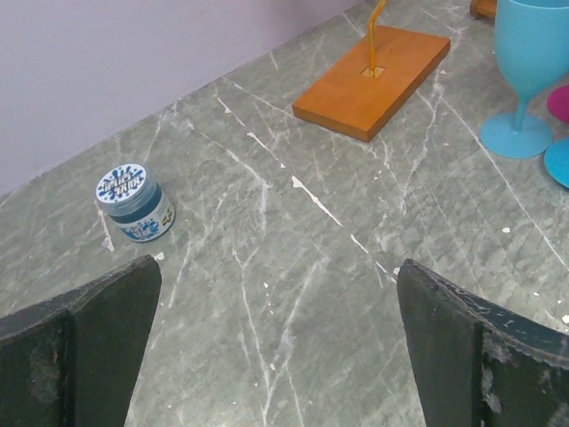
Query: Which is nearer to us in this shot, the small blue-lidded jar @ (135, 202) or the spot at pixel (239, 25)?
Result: The small blue-lidded jar @ (135, 202)
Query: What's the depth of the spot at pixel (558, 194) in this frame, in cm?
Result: Approx. 40.1 centimetres
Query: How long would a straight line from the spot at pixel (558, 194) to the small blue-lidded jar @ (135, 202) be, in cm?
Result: Approx. 43.2 centimetres
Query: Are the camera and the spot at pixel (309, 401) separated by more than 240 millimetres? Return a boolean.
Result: True
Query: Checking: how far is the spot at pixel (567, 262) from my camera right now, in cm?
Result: Approx. 35.7 centimetres
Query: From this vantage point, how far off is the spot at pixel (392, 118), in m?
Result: Approx. 0.525 metres
